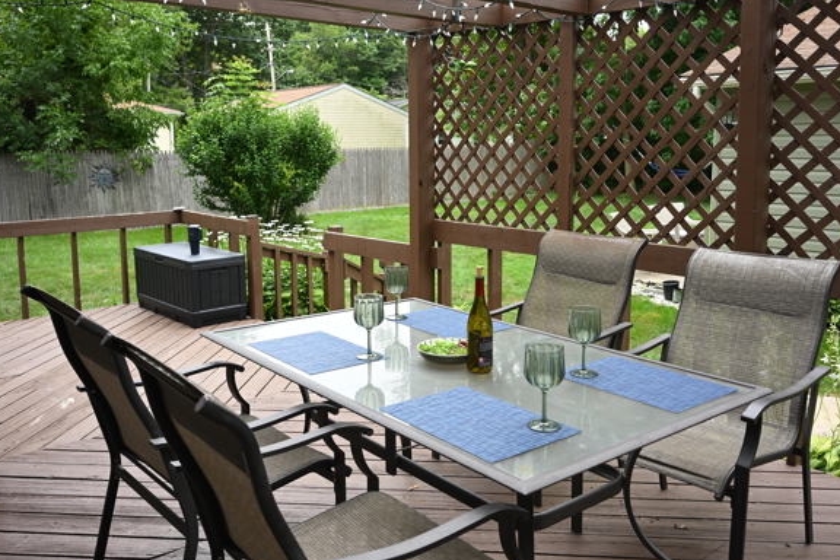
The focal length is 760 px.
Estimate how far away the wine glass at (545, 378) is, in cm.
190.0
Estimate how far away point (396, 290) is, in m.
3.044
